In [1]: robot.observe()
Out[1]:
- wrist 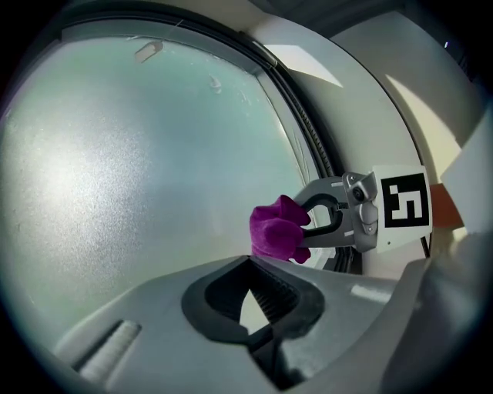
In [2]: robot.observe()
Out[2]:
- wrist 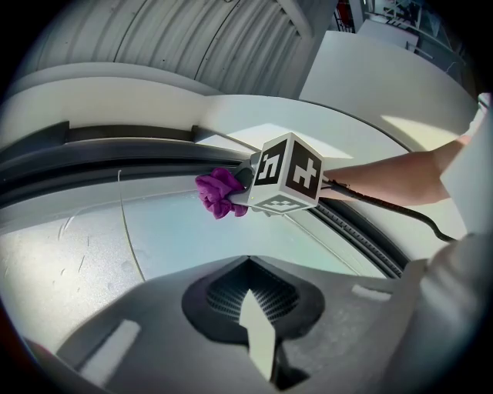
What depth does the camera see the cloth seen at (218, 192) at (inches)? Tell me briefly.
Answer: Around 9.0 in.
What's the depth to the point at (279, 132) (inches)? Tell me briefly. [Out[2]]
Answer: Maybe 15.8 in.
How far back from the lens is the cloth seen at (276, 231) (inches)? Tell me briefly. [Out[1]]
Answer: I'd estimate 5.2 in.
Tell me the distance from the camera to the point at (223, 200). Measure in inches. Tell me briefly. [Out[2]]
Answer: 9.2 in from the camera.
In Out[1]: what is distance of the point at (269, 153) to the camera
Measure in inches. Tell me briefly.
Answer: The camera is 9.9 in from the point at (269, 153).
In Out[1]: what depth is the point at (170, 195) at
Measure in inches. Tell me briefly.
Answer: The depth is 4.4 in.
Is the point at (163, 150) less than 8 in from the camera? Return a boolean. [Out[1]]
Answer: true
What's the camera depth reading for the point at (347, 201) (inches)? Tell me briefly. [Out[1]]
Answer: The depth is 4.9 in.
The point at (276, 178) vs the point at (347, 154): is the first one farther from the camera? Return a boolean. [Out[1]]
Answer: false
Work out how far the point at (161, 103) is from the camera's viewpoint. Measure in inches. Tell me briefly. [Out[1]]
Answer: It's roughly 4.5 in from the lens.
